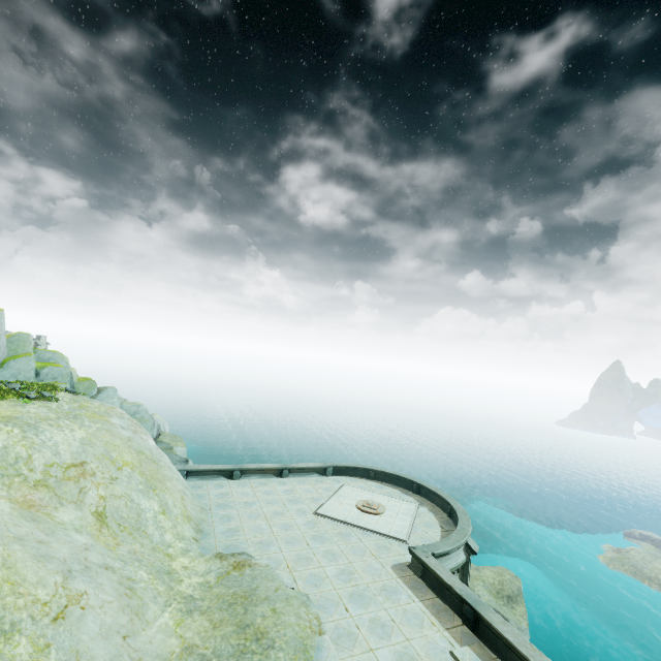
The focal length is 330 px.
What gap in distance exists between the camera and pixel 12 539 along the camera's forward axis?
9367 mm

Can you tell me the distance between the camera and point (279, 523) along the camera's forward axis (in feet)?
61.4

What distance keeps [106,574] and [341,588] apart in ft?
29.3

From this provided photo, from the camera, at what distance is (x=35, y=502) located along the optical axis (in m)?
11.8

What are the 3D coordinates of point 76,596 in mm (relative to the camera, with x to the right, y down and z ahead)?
(-7174, 7525, 9352)

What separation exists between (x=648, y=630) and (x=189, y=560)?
144 ft

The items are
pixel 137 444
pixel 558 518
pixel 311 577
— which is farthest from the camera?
pixel 558 518

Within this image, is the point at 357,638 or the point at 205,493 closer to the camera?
the point at 357,638

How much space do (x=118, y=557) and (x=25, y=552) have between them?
134 inches

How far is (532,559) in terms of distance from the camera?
42.1 metres

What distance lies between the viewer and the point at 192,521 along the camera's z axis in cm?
1695

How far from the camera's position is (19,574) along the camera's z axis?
28.4ft

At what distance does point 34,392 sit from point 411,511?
2318 cm

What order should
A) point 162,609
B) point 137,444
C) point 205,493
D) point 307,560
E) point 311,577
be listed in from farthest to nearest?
point 205,493
point 137,444
point 307,560
point 311,577
point 162,609

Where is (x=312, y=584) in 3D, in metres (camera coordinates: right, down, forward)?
(-0.77, 10.79, 14.06)

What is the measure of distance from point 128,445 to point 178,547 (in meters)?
6.16

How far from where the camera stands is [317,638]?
36.7ft

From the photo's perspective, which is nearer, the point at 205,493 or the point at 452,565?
the point at 452,565

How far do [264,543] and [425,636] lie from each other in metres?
8.13

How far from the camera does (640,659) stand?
27.9m

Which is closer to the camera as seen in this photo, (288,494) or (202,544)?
(202,544)

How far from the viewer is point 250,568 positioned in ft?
45.9

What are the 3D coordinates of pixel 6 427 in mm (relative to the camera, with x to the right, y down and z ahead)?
(-13249, 3951, 13523)
